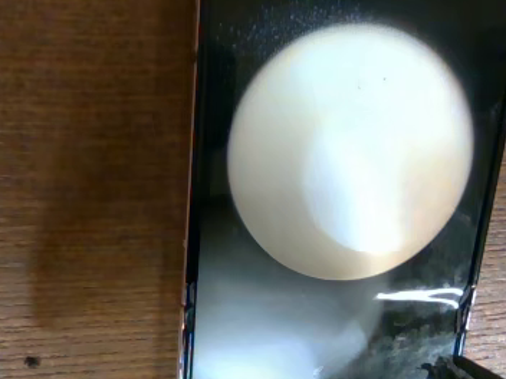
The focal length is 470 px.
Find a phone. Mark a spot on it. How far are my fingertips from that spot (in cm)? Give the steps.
Where the fingertips would meet: pixel (217, 377), depth ~ 9.5 cm
Phone: pixel (362, 43), depth ~ 9.9 cm
Forward = object depth - fingertip depth = 9.9 - 9.5 = 0.4 cm
Right of the fingertips ~ 3.1 cm
Down from the fingertips ~ -7.0 cm
Distance = sqrt(forward**2 + right**2 + down**2) = sqrt(0.4**2 + 3.1**2 + (-7.0)**2) = 7.7 cm
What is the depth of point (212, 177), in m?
0.102
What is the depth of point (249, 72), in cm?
9.8
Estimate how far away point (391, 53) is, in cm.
10.1
